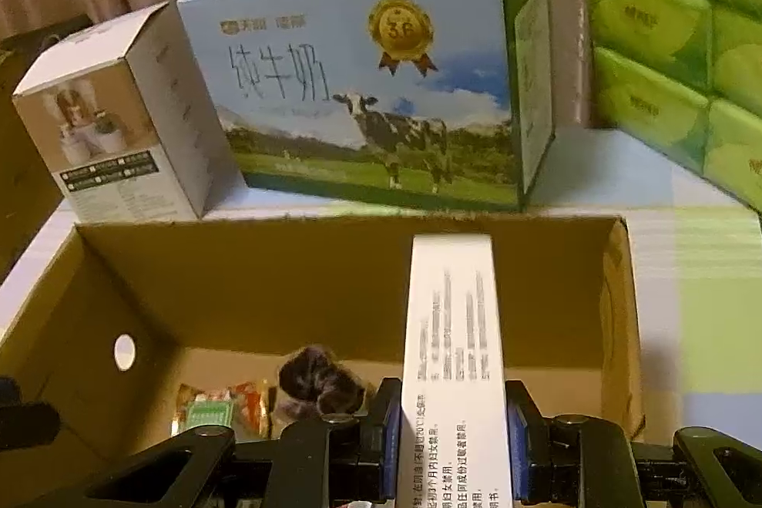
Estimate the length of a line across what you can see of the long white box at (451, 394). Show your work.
Physical size ≈ 2.3 cm
Edges: (402, 394), (505, 394)
Size in pixels = 505 - 402 = 103 px
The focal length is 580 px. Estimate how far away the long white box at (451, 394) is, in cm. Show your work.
Distance from the camera = focal length × physical size / size in pixels = 580 × 2.3 / 103 = 13.0 cm
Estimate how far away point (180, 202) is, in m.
0.488
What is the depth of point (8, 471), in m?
0.241
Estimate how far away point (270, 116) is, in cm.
45.2
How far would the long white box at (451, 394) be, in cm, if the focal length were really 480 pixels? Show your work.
Distance from the camera = focal length × physical size / size in pixels = 480 × 2.3 / 103 = 10.7 cm
